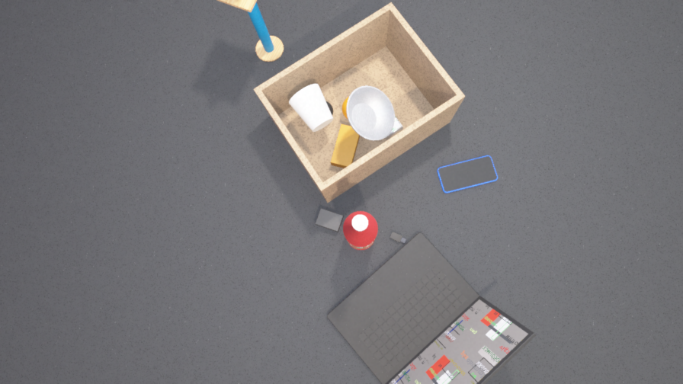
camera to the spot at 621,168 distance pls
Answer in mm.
around 1060 mm
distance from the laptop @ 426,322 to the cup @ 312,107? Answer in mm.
around 602 mm
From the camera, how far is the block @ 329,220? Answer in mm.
around 1051 mm
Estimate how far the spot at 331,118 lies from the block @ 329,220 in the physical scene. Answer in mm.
around 262 mm
